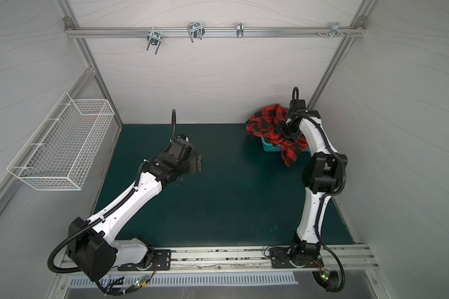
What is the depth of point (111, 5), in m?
0.775
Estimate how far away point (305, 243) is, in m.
0.653
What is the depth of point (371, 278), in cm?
72.1
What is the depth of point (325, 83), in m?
1.030
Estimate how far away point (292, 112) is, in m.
0.760
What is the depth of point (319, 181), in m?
0.596
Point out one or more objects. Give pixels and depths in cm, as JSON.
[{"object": "white wire basket", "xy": [52, 155], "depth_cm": 67.4}, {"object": "metal clip hook", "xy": [240, 32], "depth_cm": 80.4}, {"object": "metal bracket hook", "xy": [336, 29], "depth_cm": 78.6}, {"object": "aluminium corner frame post", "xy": [69, 22], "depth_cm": 78.5}]
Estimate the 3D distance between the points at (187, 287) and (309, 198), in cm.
53.7
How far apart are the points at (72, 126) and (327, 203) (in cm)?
98.1
